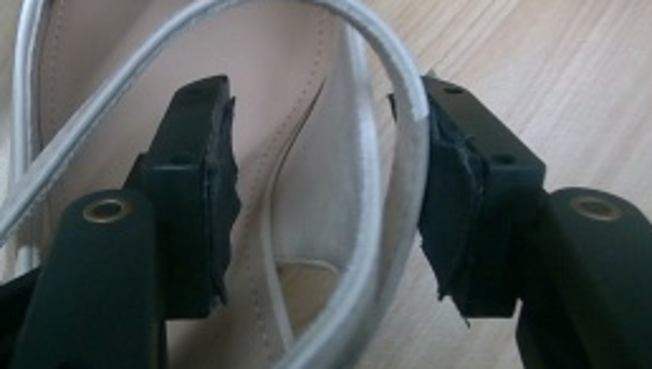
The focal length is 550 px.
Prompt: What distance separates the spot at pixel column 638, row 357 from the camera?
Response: About 55 millimeters

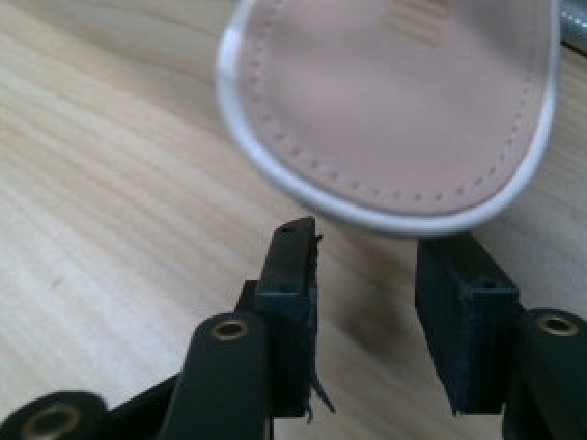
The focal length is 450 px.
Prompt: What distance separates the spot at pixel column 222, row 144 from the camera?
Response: About 139 millimeters

